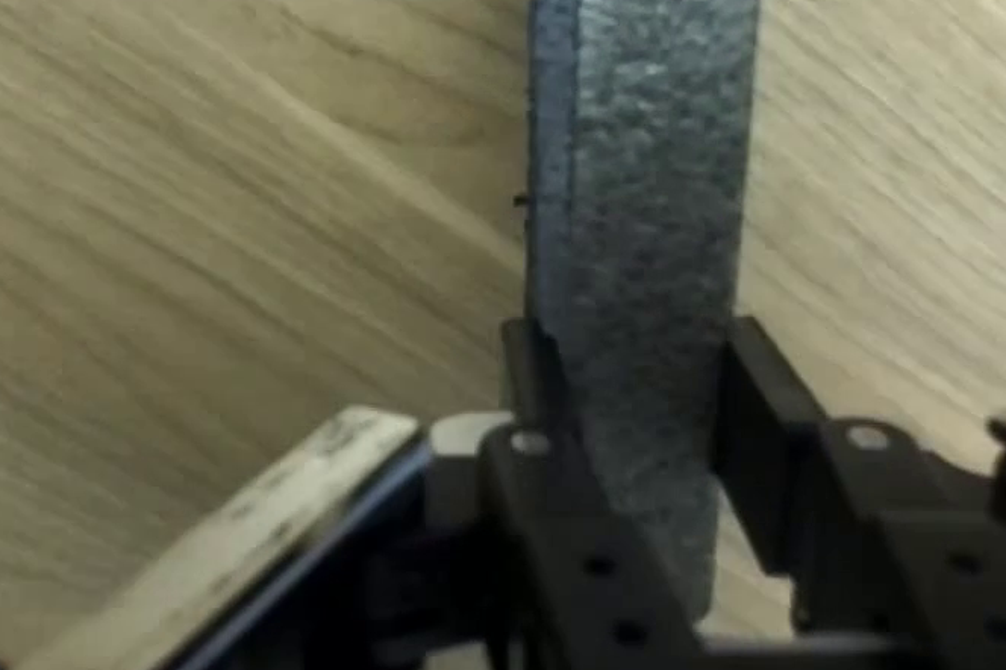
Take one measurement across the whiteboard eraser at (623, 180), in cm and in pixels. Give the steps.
Physical span ~ 3.1 cm
Endpoints: (527, 177), (745, 186)
Span in pixels = sqrt((745 - 527)**2 + (186 - 177)**2) = 218 px
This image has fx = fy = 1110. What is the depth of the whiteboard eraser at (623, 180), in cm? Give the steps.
Depth = focal length * physical span / span in pixels = 1110 * 3.1 / 218 = 15.8 cm
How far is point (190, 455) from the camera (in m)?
0.289
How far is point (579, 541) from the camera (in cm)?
10.1
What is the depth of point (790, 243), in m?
0.271
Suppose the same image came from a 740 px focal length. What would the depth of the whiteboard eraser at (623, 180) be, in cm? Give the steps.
Depth = focal length * physical span / span in pixels = 740 * 3.1 / 218 = 10.5 cm
